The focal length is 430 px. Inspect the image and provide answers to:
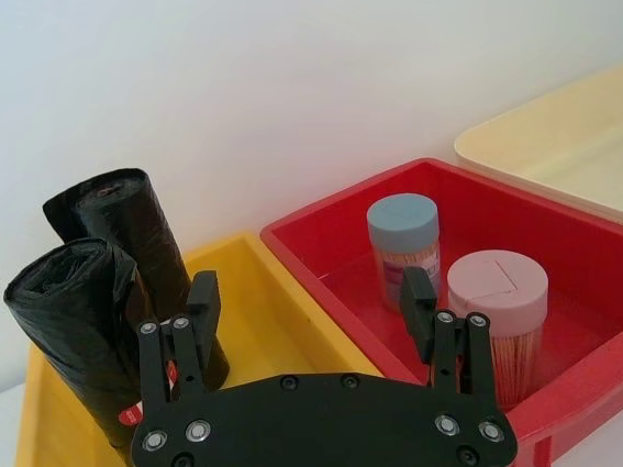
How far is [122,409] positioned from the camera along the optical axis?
19.4 cm

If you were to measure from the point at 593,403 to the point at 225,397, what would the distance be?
0.498ft

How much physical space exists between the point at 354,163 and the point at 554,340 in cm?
23.6

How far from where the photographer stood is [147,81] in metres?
0.313

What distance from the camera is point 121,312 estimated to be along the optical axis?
0.579ft

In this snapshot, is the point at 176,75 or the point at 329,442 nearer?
the point at 329,442

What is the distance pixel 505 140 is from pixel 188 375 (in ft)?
1.494

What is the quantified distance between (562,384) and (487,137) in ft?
1.114

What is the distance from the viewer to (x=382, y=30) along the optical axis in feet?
1.302

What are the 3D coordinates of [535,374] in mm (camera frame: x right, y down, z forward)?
(122, 77, 239)

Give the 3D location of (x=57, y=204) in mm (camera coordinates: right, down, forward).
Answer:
(-140, -16, 231)

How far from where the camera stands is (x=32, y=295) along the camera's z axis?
0.542 ft

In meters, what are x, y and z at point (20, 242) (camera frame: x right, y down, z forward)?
(-0.216, 0.007, 0.310)

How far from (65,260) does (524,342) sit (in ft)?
0.722

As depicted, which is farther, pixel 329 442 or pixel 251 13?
pixel 251 13

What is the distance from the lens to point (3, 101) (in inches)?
10.76

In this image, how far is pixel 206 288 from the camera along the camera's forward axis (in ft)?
0.540

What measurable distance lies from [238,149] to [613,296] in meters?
0.291

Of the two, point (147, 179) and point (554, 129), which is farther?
point (554, 129)

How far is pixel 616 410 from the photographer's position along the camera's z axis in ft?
0.766

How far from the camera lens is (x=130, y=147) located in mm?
324

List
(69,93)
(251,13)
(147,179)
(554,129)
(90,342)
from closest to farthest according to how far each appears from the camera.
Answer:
(90,342) → (147,179) → (69,93) → (251,13) → (554,129)

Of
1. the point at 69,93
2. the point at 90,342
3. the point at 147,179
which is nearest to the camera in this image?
the point at 90,342
